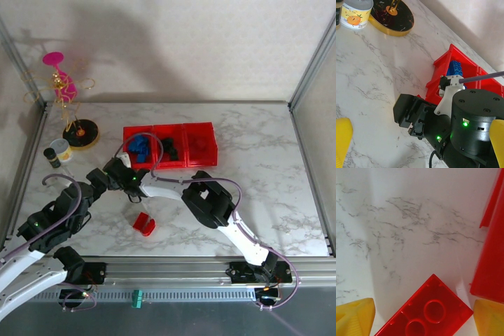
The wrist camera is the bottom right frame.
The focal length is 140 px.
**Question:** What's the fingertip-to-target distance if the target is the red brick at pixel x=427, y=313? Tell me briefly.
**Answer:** Around 1.4 cm, I'd say.

